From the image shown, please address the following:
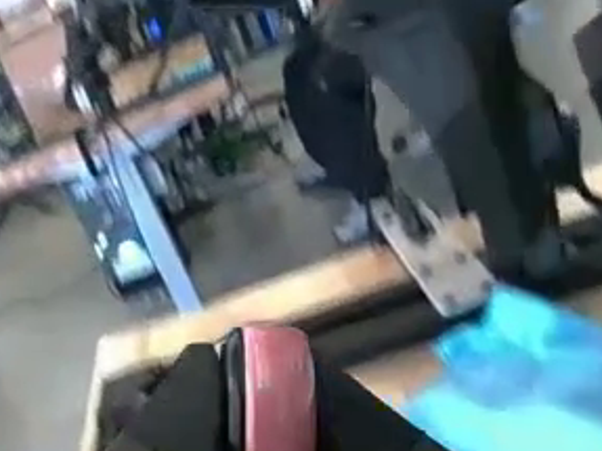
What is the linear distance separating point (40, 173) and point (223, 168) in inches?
56.23

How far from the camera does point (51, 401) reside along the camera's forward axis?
2.109m

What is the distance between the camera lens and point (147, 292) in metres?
2.540

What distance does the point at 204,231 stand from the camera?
2.830 metres

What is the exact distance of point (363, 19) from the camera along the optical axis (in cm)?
18.3

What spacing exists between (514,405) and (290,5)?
1.088 feet

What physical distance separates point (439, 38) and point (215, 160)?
312.4 centimetres

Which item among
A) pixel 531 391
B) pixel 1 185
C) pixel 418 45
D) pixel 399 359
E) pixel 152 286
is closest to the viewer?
pixel 418 45

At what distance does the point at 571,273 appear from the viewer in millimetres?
557

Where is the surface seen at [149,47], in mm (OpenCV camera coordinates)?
(-512, -600, 2263)

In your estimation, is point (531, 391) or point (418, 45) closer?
point (418, 45)

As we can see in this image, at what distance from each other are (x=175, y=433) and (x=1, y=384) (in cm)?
252.3

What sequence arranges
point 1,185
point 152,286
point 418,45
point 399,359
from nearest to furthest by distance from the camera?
point 418,45 < point 399,359 < point 1,185 < point 152,286

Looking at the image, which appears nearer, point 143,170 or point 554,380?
point 554,380

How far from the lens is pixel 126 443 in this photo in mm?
68

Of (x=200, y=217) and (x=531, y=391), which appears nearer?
(x=531, y=391)

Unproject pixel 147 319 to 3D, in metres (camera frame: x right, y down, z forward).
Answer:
(-0.557, 0.342, 2.399)

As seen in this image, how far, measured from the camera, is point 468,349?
52.8cm

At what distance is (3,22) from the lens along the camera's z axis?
3.827m

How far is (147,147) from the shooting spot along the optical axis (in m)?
1.973

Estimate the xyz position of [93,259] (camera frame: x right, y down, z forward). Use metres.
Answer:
(-0.955, 0.153, 3.013)

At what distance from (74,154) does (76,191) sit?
0.485 m

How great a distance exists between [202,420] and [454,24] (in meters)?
0.117
